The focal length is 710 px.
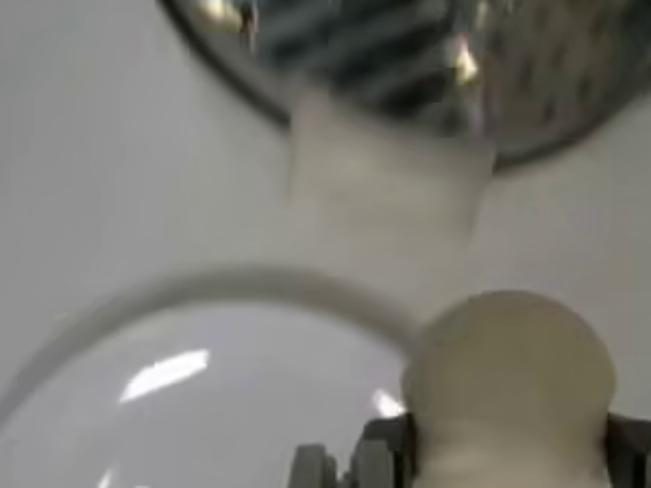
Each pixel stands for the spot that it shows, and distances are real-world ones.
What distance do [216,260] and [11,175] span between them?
5.10 inches

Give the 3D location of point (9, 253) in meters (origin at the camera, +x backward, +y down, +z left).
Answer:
(-0.475, 0.006, 0.185)

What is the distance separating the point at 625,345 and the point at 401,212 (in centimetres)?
18.6

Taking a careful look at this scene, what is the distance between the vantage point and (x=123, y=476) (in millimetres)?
457

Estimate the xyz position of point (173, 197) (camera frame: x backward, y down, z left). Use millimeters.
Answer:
(-480, -29, 92)

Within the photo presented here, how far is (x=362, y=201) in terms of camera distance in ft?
1.578

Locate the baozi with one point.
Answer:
[508,393]

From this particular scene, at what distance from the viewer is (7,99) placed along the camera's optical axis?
485 mm

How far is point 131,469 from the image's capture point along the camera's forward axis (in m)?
0.458

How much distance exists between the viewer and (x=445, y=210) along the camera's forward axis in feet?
1.575

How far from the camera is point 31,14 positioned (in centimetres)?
49.1

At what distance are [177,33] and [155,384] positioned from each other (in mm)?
223

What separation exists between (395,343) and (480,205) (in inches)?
4.36

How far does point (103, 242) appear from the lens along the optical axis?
0.476 meters

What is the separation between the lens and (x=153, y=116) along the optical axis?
485mm
